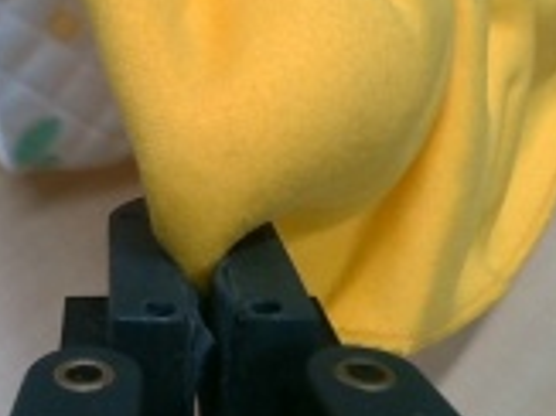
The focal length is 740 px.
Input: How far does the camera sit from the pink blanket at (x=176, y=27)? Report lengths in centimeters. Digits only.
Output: not in this picture
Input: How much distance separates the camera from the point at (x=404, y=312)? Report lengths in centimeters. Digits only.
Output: 13.2
